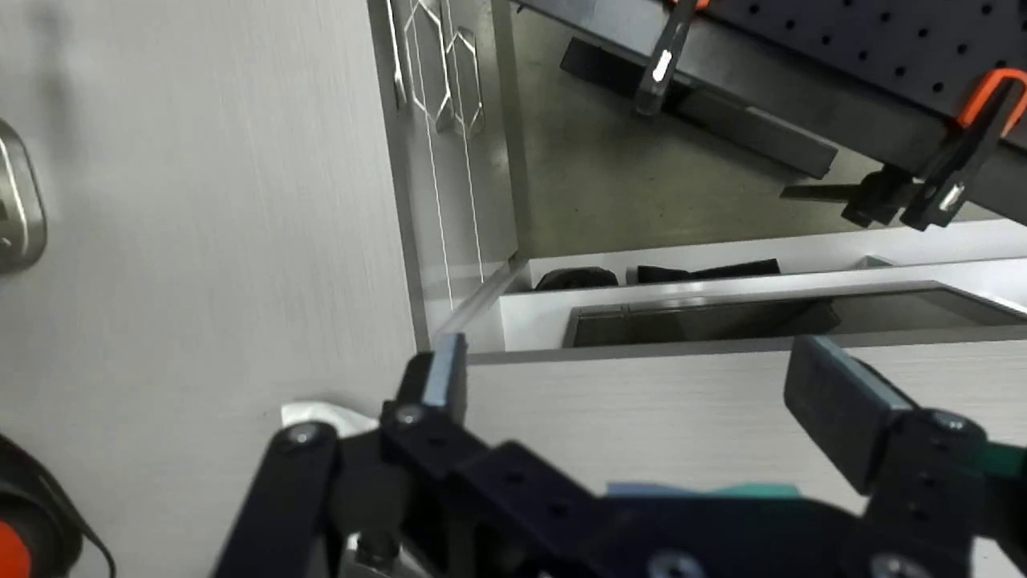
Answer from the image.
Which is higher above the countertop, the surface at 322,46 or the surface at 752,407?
surface at 752,407
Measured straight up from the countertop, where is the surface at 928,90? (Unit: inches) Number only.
4.5
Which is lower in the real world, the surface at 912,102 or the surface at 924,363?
surface at 924,363
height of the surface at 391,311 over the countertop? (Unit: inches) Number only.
0.0
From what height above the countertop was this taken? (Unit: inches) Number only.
22.5
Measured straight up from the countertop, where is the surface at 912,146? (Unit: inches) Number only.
3.9
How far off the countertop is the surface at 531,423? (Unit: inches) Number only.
1.4
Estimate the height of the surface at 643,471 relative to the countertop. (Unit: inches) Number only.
1.4
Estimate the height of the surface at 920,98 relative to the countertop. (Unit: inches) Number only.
4.5
